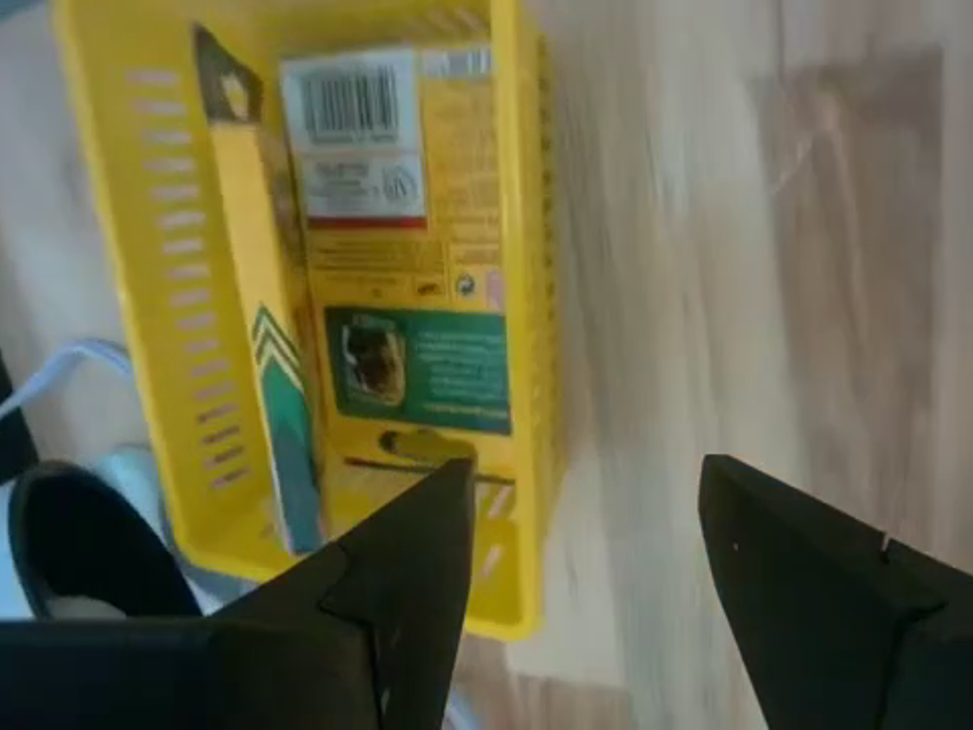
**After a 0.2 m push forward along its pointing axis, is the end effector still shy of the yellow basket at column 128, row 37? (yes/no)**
no

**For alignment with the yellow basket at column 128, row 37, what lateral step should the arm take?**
0.108 m to the left

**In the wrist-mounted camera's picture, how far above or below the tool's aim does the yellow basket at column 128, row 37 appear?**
0.077 m up

